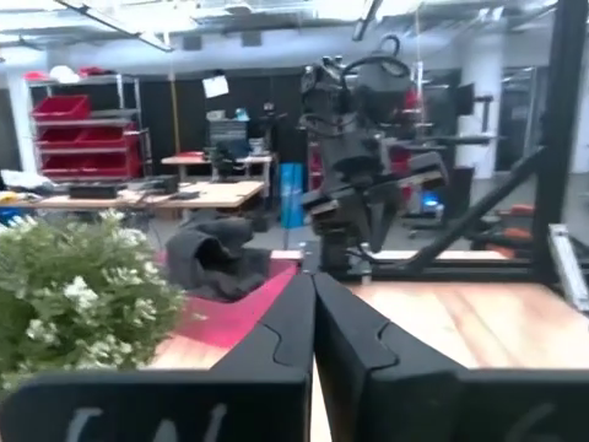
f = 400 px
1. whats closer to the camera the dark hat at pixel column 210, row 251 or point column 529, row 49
The dark hat at pixel column 210, row 251.
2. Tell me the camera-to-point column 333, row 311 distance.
0.08 m.
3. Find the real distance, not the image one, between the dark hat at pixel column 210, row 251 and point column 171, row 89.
4.73 m.
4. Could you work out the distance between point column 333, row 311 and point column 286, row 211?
4.33 m.
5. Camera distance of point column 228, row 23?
4.82 m.
